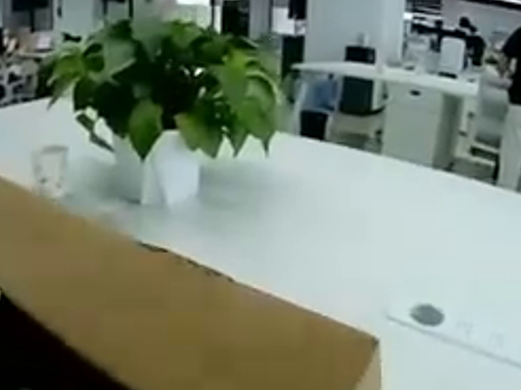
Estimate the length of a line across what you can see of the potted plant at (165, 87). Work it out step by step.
True span ≈ 23.6 cm
Opposite edges: (121, 21), (212, 155)
Apparent span = √((212 − 121)² + (155 − 21)²) = 162 px
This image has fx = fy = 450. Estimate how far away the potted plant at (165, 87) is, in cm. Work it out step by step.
Depth = focal length × true span / apparent span = 450 × 23.6 / 162 = 65.6 cm
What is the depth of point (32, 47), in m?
5.614
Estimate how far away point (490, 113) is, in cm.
253.4
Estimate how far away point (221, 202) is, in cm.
74.0
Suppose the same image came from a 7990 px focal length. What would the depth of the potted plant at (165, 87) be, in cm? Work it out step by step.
Depth = focal length × true span / apparent span = 7990 × 23.6 / 162 = 1164.0 cm
